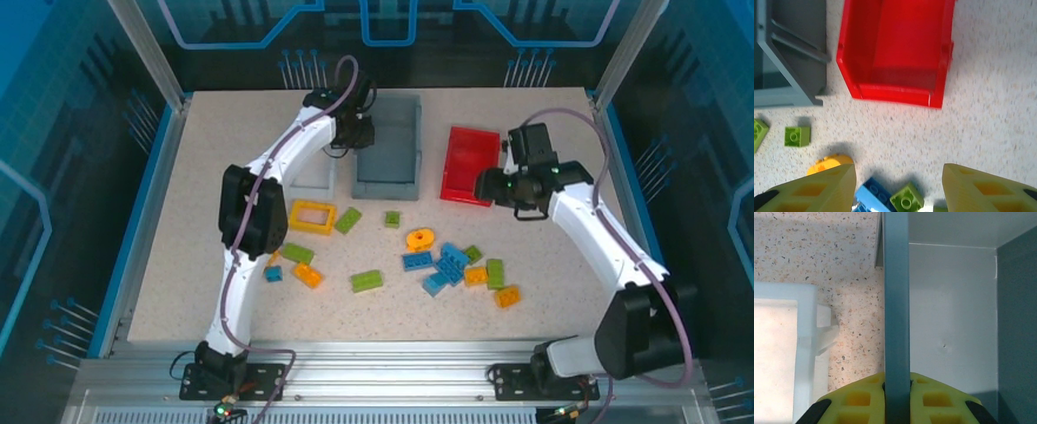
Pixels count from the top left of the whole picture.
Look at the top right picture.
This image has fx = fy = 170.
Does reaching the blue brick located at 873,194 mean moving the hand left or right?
Left, as far as I can tell.

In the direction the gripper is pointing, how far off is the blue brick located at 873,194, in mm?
83 mm forward.

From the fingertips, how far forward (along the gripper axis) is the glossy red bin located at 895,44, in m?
Approximately 0.202 m.

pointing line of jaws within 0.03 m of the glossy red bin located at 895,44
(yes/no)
No

